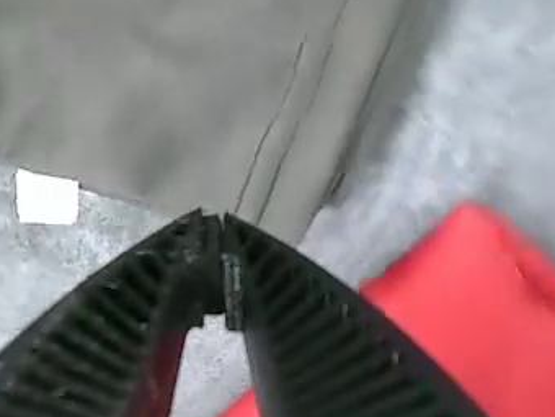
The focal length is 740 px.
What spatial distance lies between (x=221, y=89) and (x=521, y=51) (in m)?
0.081

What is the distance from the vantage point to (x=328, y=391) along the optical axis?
3.74 inches

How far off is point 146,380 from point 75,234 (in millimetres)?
137

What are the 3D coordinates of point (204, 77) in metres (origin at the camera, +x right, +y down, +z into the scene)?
(-0.020, -0.036, 0.200)

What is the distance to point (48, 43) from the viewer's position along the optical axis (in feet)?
0.641

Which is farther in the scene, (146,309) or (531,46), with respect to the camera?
(531,46)

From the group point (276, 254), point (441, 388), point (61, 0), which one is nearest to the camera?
point (441, 388)

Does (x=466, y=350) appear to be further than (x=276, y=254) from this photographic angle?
Yes

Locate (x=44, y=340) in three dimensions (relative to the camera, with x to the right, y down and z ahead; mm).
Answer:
(-31, 17, 101)

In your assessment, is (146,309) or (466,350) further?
(466,350)

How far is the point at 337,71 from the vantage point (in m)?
0.198

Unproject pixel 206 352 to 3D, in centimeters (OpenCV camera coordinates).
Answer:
(-2.3, 4.7, 24.9)

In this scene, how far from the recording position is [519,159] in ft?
0.693

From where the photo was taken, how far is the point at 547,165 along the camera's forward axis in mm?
212

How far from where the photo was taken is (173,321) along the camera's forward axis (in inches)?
4.47

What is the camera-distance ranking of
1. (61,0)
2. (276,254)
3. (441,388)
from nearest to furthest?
(441,388), (276,254), (61,0)

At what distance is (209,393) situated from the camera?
0.259 m

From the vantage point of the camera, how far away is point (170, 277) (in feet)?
0.379

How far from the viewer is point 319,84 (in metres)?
0.200

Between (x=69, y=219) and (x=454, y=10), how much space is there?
0.127 m

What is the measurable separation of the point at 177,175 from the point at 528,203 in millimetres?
103
